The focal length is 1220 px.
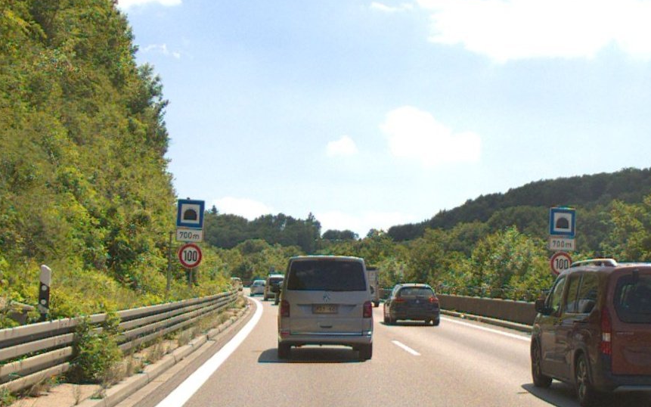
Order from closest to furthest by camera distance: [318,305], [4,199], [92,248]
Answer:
[318,305] < [4,199] < [92,248]

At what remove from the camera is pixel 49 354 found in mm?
14581

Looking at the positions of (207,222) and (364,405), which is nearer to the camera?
(364,405)

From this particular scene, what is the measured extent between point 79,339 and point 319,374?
4663 millimetres

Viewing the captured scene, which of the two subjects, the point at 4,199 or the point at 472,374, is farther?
the point at 4,199

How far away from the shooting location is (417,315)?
141 feet

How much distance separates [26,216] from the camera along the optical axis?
24.8m

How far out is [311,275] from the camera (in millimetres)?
22742

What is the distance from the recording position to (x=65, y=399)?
13765 mm

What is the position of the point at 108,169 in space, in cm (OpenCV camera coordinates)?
(-971, -143, 5494)

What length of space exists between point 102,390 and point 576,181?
86.3ft

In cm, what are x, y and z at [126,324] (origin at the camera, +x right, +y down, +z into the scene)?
(-334, 194, 2052)

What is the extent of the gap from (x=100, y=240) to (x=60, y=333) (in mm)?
21051

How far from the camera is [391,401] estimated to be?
1532cm

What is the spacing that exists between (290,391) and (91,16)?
41734 mm

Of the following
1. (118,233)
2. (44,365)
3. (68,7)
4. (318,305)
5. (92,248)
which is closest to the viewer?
(44,365)

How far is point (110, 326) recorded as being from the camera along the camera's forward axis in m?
18.5

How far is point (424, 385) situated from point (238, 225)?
21.2 meters

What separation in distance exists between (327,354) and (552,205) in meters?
16.1

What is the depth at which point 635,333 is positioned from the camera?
1428 cm

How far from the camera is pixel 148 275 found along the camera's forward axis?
45548mm

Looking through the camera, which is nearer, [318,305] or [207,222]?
[318,305]

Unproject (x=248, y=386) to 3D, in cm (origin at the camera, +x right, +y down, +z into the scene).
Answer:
(-108, 246, 1715)
